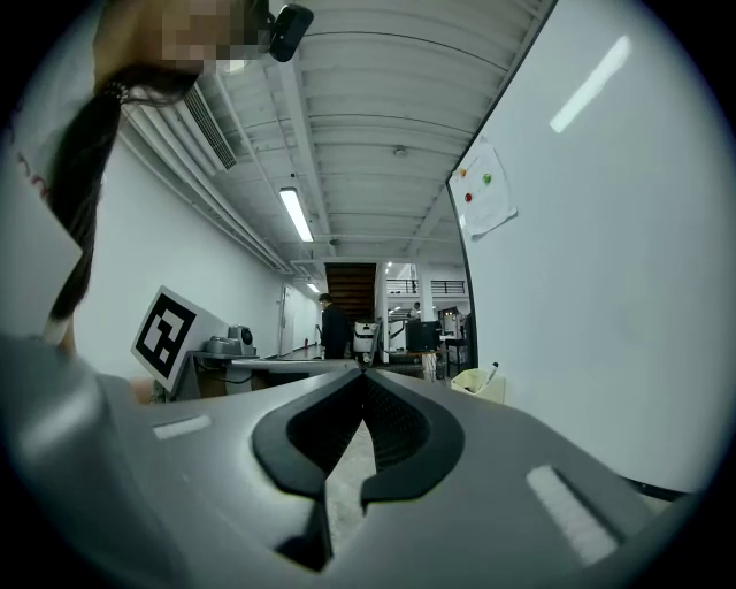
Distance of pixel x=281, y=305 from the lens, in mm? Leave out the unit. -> 4004
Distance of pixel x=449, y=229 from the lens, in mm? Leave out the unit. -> 2730
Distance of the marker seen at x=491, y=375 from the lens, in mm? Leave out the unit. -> 322
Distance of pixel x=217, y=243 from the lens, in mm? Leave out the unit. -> 1939
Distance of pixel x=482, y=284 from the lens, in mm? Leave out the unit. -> 432
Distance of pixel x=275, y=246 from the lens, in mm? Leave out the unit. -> 3028
